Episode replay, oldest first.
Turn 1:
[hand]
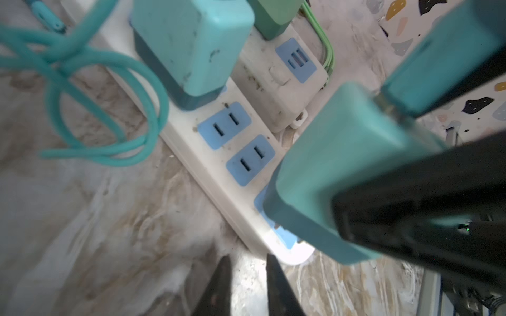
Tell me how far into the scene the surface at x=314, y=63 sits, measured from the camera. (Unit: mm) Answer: About 161 mm.
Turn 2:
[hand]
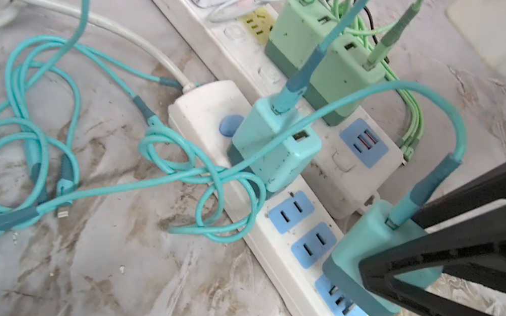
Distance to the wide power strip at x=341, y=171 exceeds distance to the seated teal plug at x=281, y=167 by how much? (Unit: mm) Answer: About 60 mm.
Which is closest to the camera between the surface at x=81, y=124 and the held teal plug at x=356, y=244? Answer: The held teal plug at x=356, y=244.
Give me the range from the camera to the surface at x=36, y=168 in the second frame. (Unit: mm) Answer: About 190 mm.
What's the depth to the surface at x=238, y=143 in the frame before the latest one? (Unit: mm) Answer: About 104 mm.
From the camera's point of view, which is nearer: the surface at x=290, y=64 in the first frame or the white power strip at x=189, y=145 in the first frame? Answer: The white power strip at x=189, y=145 in the first frame.
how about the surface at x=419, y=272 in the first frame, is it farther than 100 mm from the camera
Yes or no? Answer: Yes.
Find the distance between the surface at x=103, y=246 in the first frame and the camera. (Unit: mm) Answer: About 84 mm.
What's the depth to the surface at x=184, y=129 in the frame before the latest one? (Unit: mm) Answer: About 89 mm.
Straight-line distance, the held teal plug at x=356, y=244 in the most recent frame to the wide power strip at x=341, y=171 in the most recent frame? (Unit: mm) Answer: About 87 mm.
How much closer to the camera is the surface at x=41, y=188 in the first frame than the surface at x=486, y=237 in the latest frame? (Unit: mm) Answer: 41 mm.
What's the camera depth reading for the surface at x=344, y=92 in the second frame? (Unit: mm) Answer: About 244 mm.
